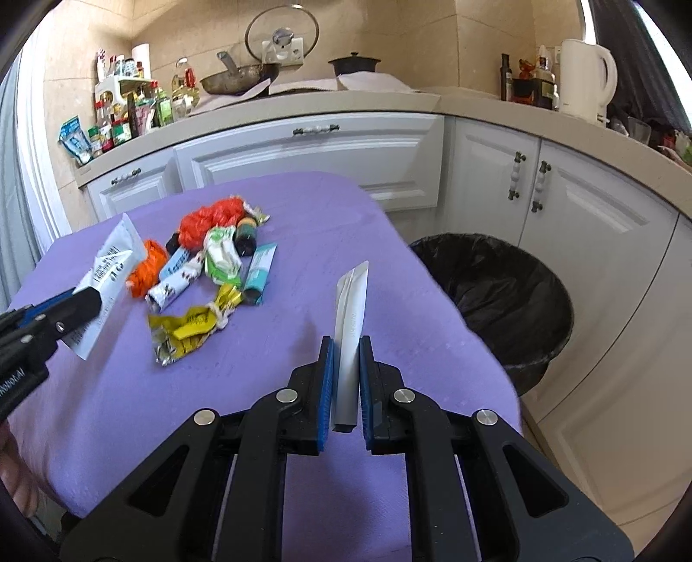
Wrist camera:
How far is the surface at (x=530, y=87) from where the picture was taken in inches? No need to be exact. Format: JSON
Answer: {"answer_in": 24}
How far from the surface at (x=530, y=87) is the surface at (x=356, y=243) in inches? No need to be exact. Format: JSON
Answer: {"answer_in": 39}
Determine whether the surface at (x=356, y=243) is positioned farther from the camera than the surface at (x=340, y=190). Format: JSON
Answer: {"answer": false}
